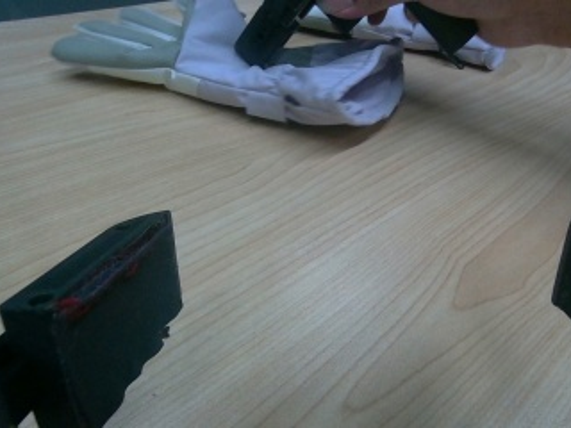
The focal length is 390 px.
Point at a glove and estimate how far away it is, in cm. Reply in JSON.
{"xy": [334, 82], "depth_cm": 22.4}
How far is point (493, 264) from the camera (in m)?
0.170
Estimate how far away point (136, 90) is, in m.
0.278
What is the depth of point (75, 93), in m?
0.267
